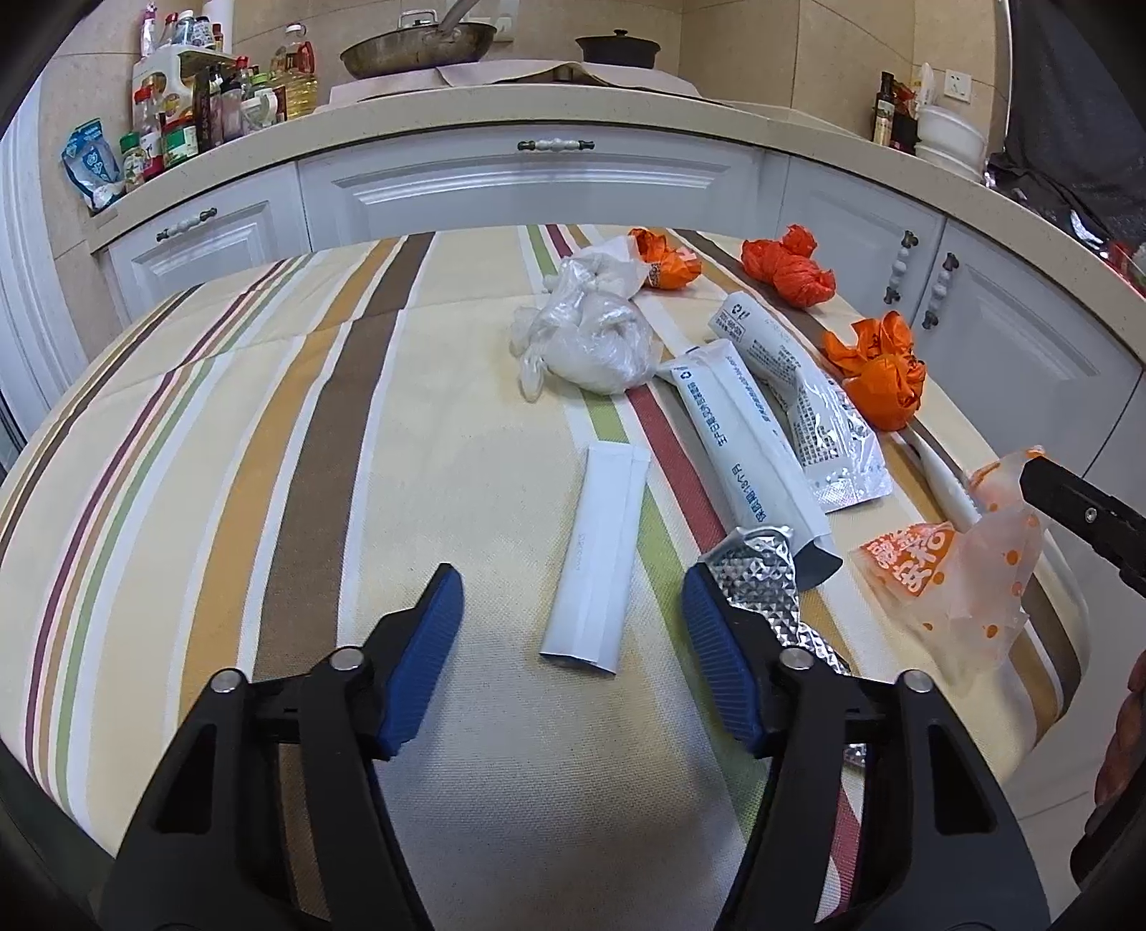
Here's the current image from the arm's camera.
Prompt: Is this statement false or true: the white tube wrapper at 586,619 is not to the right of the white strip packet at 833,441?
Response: true

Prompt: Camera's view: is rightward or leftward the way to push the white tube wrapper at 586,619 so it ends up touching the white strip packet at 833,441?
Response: rightward

